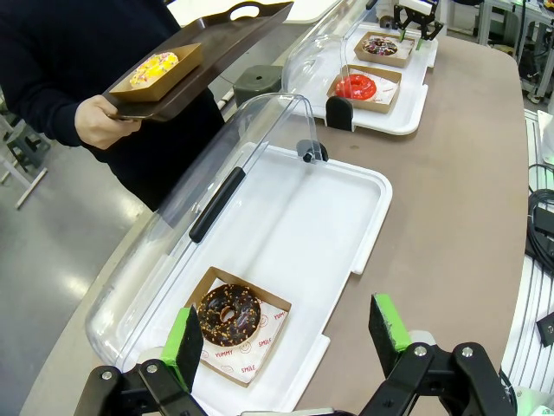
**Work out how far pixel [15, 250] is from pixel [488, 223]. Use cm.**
The Euclidean distance from pixel [15, 250] to pixel [488, 223] measures 297.2 cm.

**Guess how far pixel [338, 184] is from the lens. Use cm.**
The depth of pixel [338, 184] is 53.4 cm.

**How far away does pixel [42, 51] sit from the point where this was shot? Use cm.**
The photo places pixel [42, 51] at a depth of 41.2 cm.

